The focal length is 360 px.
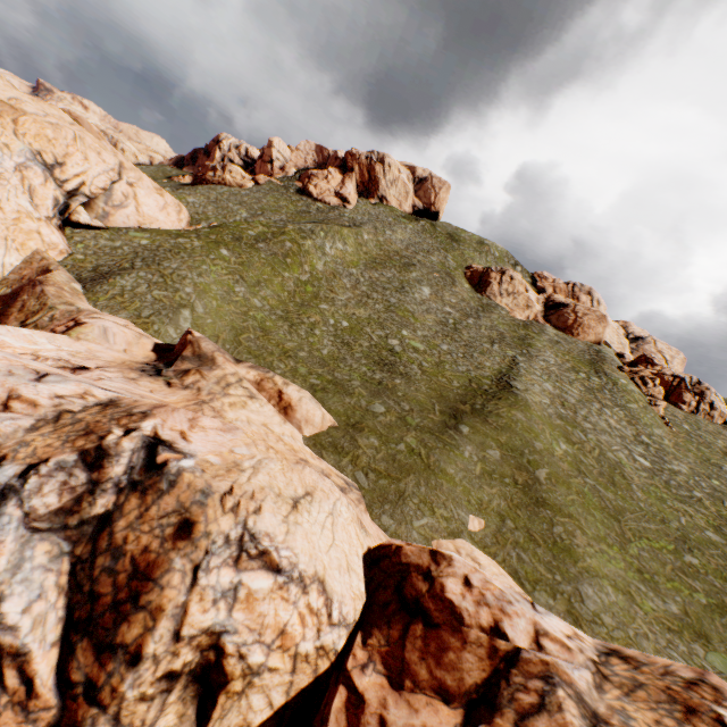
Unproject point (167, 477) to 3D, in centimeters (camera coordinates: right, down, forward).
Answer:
(-539, 314, 999)

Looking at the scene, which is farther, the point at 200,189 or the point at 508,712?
the point at 200,189

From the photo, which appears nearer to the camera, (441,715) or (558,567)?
(441,715)

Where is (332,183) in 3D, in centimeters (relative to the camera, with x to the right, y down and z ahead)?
(-678, -3907, 7888)

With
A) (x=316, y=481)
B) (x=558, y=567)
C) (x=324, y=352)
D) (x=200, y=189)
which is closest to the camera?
(x=316, y=481)

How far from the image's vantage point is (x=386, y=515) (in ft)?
59.8

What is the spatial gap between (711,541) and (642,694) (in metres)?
22.4

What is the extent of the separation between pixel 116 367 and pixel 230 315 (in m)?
13.1

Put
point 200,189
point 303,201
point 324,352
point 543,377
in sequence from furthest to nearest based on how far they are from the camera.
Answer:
point 303,201 > point 200,189 > point 543,377 > point 324,352

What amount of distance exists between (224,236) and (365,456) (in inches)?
1240

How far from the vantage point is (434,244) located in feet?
244

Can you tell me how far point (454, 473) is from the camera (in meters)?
22.6

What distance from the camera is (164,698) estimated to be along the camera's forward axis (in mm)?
8125

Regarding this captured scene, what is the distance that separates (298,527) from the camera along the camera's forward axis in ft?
35.4

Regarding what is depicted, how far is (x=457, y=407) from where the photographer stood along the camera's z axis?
97.8ft

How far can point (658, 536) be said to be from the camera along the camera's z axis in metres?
23.0

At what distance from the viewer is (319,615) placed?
406 inches

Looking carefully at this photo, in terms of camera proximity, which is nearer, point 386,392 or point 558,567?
point 558,567

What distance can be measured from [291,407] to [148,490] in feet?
42.3

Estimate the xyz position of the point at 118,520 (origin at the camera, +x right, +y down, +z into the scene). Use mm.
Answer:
(-6403, 4115, 9508)

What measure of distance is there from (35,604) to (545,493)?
2434 centimetres

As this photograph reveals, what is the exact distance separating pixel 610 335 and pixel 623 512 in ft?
214

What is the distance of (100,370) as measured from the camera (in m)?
17.9
